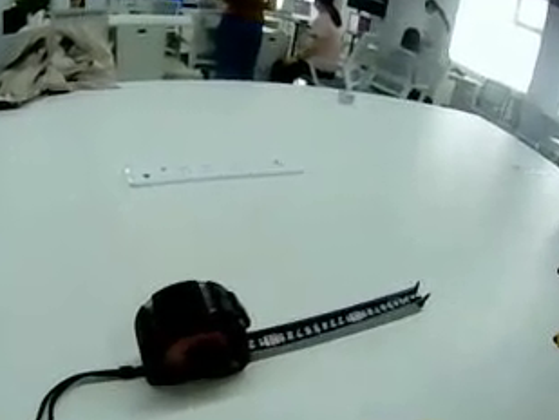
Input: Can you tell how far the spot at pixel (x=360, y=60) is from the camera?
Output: Roughly 372.1 cm
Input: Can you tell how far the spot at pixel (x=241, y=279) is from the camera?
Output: Roughly 40.8 cm
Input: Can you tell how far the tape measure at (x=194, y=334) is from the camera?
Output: Roughly 25.3 cm
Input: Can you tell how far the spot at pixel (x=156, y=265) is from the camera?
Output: Roughly 39.8 cm
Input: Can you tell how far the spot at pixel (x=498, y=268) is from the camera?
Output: Roughly 55.5 cm
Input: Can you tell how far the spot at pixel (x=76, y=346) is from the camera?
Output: Roughly 28.5 cm
